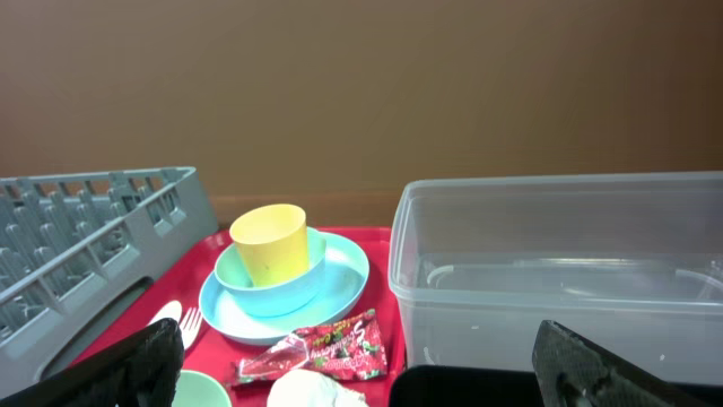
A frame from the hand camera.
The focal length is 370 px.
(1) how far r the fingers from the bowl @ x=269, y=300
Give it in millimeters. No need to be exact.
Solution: roughly 270 millimetres
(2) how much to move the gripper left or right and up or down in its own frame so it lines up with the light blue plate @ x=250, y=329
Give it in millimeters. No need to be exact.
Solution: In gripper coordinates, pointing the fingers straight at the light blue plate @ x=250, y=329 calls for a shift of 104 millimetres to the left and 183 millimetres down.
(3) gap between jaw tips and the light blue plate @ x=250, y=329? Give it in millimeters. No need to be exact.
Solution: 286 millimetres away.
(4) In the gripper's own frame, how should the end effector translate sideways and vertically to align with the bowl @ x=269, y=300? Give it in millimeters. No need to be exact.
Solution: To line the gripper up with the bowl @ x=269, y=300 in its own frame, it should move 85 millimetres to the left and 156 millimetres down.
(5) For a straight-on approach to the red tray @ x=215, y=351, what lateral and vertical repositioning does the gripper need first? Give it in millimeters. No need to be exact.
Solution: Adjust 135 millimetres to the left and 196 millimetres down.
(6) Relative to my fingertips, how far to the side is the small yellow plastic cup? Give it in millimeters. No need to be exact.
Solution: Roughly 87 millimetres to the left for the small yellow plastic cup.
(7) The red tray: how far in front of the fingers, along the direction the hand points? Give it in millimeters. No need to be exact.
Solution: That'd be 180 millimetres.
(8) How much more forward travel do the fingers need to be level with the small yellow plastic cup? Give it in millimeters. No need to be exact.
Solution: About 241 millimetres along the axis.
